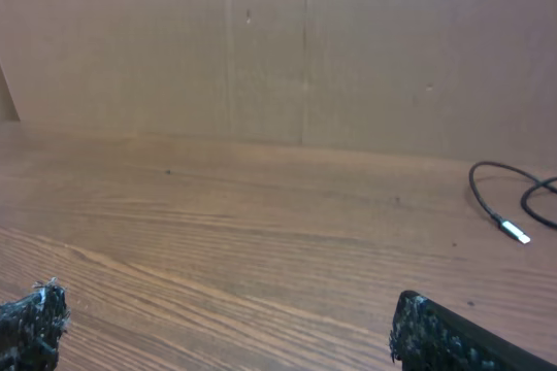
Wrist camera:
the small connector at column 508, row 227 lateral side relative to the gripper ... right
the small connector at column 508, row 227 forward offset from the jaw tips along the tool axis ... 24 cm
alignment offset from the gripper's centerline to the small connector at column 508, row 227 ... 30 cm to the right, 12 cm down
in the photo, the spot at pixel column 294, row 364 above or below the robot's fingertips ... below
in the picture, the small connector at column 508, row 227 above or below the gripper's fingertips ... above
